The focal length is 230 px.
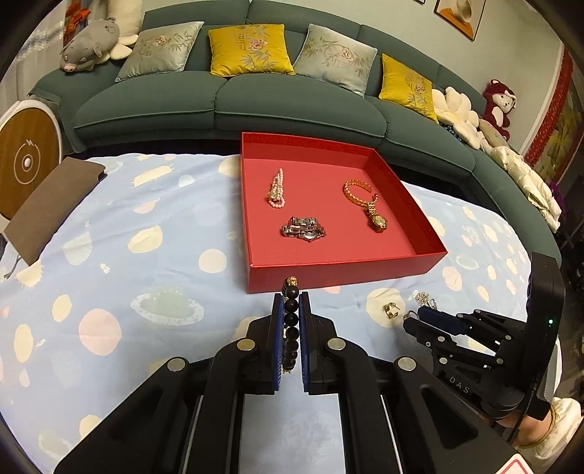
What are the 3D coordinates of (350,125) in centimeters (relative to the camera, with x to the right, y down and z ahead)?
(22.9, -47.7, 79.5)

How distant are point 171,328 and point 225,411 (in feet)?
0.53

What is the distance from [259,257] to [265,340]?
0.16m

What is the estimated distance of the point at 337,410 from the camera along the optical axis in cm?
15.6

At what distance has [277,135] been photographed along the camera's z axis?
0.33 metres

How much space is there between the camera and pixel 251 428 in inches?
5.29

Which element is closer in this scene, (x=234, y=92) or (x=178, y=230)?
(x=178, y=230)

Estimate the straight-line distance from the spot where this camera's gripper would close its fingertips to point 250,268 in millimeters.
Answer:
57

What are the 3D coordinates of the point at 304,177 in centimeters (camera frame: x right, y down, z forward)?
(1.8, -10.8, 34.8)

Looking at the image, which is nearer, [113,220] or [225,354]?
[225,354]

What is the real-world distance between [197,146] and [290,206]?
0.88m

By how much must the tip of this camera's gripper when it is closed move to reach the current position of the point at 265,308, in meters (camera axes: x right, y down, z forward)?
(-0.026, 0.025, 0.076)

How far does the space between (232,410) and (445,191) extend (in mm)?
1682

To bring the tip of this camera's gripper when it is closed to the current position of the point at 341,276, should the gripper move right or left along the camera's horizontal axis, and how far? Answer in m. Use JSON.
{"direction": "right", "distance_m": 0.048}

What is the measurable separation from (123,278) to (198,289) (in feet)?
0.28

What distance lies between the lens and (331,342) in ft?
0.25

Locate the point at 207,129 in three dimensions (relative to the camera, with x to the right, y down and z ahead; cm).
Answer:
(-34.0, -45.8, 76.8)

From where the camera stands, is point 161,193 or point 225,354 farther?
point 161,193

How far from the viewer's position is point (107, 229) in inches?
8.22

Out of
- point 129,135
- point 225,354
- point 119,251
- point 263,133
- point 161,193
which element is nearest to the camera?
point 225,354

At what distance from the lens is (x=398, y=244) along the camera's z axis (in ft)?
0.98

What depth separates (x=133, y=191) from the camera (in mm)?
255

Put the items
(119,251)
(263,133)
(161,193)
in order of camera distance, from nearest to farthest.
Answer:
(119,251), (161,193), (263,133)

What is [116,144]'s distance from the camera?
0.75m

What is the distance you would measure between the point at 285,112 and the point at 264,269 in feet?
2.47

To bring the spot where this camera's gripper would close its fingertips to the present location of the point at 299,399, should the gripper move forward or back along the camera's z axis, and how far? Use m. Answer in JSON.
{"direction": "forward", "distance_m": 0.028}

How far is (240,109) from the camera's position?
703 millimetres
